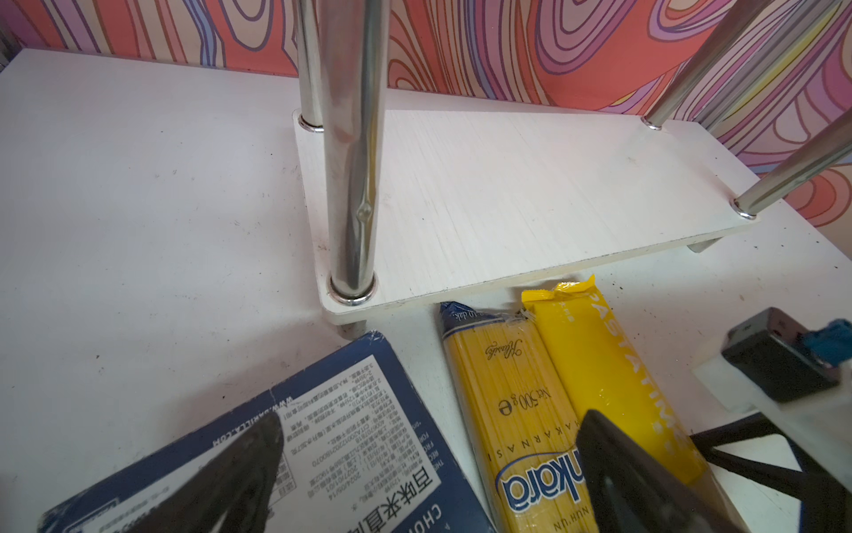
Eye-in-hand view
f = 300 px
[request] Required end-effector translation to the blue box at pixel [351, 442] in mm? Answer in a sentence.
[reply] Move 35 mm left, 43 mm down and 25 mm forward.
